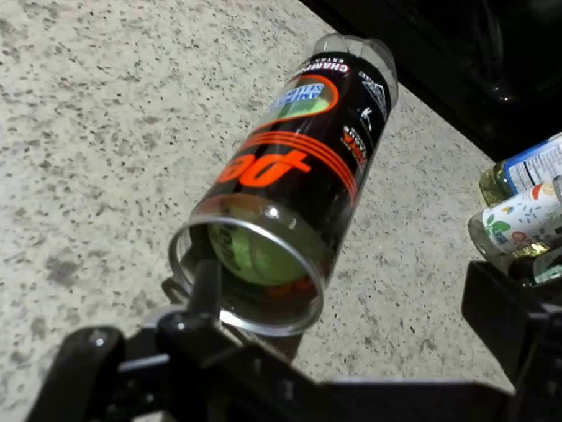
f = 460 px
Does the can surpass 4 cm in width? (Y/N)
Y.
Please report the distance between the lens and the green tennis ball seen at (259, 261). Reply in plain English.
The depth is 21.4 cm.
